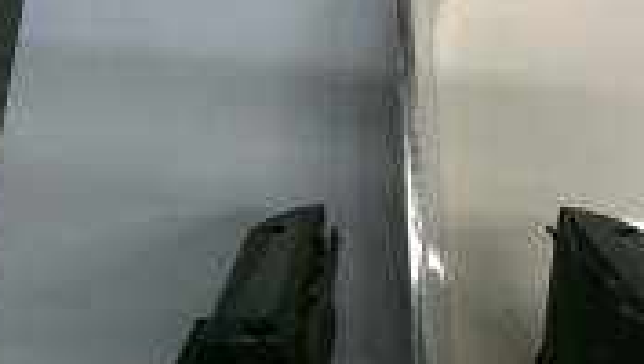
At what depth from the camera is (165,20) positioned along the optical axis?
12.7 cm

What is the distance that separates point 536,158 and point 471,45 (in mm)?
22

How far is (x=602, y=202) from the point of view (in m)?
0.122

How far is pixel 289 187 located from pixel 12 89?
0.043 m

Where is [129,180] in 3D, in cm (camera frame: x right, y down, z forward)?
(-2.7, 0.0, 11.6)

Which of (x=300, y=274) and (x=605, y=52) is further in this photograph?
(x=605, y=52)

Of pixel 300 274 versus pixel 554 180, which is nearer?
pixel 300 274

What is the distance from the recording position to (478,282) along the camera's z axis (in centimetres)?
11.3

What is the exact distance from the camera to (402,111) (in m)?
0.099

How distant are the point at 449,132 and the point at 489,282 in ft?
0.081

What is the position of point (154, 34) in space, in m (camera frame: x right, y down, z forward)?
(-0.026, -0.022, 0.126)

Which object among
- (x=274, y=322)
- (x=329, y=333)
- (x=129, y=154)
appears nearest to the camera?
(x=274, y=322)

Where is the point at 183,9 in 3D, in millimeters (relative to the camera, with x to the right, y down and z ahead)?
(-21, -27, 129)

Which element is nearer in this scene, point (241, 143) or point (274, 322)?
point (274, 322)

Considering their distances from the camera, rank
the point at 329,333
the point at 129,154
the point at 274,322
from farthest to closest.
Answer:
the point at 129,154 → the point at 329,333 → the point at 274,322

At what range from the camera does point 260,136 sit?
0.121 metres

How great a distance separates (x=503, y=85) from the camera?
0.128 meters

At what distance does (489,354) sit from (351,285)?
0.022 meters

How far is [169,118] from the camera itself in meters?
0.121

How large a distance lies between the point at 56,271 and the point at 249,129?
34 millimetres

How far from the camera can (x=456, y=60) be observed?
5.06 inches

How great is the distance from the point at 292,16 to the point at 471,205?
0.138 feet

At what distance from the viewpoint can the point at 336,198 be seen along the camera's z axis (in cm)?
11.8
